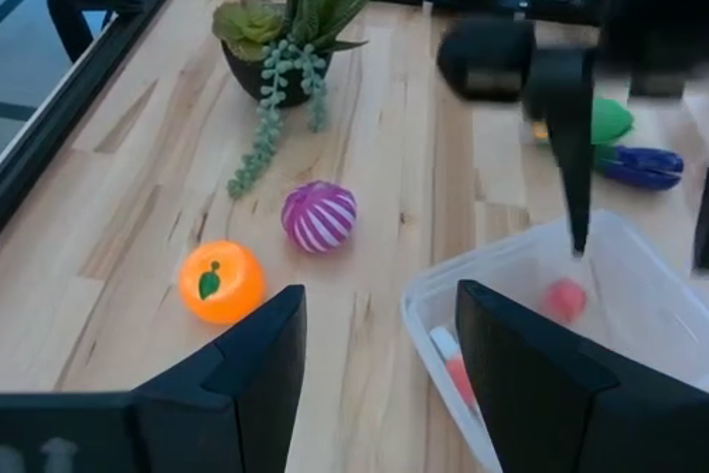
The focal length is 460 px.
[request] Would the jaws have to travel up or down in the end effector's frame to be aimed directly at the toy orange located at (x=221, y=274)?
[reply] down
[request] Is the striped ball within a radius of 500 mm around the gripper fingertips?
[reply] yes
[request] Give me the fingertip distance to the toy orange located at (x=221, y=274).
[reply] 191 mm
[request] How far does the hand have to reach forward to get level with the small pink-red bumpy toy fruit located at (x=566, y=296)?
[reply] 180 mm
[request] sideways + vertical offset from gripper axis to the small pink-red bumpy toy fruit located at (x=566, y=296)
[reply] 146 mm to the right and 98 mm down
